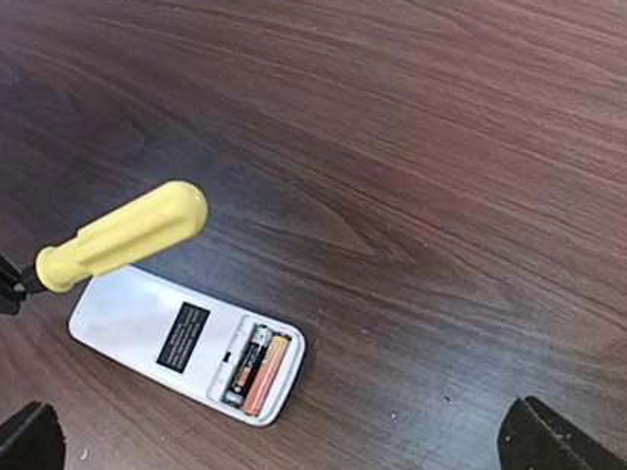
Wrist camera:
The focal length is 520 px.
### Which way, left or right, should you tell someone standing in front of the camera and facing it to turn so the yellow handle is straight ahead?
right

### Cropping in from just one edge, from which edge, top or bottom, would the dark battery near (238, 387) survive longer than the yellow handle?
top

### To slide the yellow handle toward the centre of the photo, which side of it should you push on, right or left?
left

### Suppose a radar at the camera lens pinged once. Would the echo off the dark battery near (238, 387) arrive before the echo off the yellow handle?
no

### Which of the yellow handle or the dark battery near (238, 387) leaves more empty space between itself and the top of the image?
the dark battery

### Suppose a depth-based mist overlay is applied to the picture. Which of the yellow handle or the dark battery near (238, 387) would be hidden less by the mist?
the yellow handle

